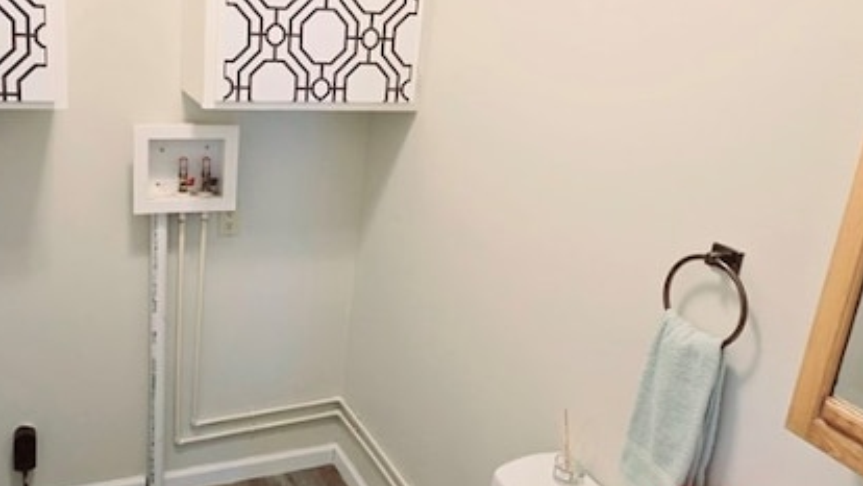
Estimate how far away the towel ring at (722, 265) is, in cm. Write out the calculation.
Opposite edges: (720, 242), (720, 348)
Real size ~ 16.3 cm
Size in the image = 348 - 242 = 106 px
Focal length ~ 740 px
Depth = focal length * real size / size in the image = 740 * 16.3 / 106 = 113.8 cm
